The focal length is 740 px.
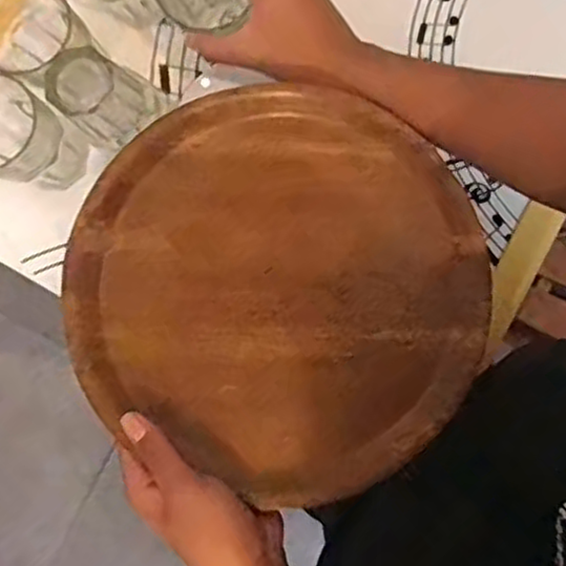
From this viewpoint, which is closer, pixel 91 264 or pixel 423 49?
pixel 91 264

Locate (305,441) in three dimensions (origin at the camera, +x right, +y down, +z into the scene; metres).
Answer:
(0.017, 0.110, 0.524)

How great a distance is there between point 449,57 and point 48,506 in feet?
4.06

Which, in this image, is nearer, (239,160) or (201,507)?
(201,507)

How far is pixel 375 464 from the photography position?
516 mm

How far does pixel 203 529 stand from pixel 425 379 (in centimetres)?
17.7

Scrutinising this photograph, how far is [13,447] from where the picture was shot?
1.56 m

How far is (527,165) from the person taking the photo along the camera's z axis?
492 mm

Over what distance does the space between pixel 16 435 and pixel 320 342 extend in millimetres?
1192

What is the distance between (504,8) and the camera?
692mm

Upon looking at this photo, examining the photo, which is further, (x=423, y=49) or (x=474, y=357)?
(x=423, y=49)

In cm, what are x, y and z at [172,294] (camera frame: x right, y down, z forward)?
(-7.8, 0.8, 54.0)

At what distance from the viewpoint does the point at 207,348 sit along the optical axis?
1.763 ft

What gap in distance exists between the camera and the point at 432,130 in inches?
20.93

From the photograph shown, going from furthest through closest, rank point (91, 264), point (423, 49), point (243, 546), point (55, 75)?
point (423, 49) > point (55, 75) > point (91, 264) > point (243, 546)

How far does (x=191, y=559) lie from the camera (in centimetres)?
48.4

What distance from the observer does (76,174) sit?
2.454ft

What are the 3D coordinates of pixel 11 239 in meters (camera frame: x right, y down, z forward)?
(-0.271, -0.045, 0.768)

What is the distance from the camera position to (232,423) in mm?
528

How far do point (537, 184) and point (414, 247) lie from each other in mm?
99

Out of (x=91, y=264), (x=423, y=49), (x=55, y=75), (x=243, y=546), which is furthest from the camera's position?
(x=423, y=49)

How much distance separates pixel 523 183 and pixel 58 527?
1325mm

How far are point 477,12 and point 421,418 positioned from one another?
421mm
